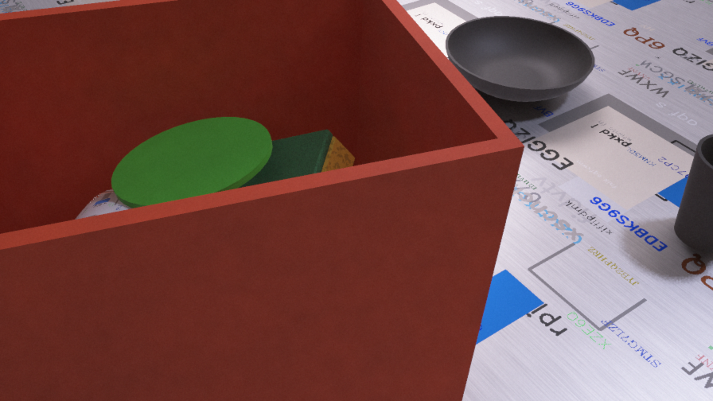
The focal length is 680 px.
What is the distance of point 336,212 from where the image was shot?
0.971 feet

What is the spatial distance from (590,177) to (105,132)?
1.433 feet

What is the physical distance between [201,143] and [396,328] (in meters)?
0.163

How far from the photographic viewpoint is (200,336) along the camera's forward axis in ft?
1.044

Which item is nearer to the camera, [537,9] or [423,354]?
[423,354]

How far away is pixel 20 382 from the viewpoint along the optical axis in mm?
298

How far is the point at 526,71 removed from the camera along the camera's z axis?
0.784 m

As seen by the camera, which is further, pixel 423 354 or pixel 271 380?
pixel 423 354

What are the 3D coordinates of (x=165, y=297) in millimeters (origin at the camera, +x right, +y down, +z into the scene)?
(-83, 42, 295)

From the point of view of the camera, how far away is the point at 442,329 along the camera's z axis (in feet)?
1.262

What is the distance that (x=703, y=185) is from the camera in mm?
539

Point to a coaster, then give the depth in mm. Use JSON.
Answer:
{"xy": [192, 161], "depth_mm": 400}

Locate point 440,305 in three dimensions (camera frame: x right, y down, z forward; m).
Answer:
(0.046, 0.057, 0.369)

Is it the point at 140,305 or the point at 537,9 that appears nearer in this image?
the point at 140,305

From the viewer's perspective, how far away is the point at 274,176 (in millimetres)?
410

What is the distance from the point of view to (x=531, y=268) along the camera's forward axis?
55.5 centimetres

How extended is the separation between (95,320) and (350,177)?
0.409 ft

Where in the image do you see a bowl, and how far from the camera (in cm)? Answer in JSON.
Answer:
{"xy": [519, 57], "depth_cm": 80.4}

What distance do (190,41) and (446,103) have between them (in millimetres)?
174
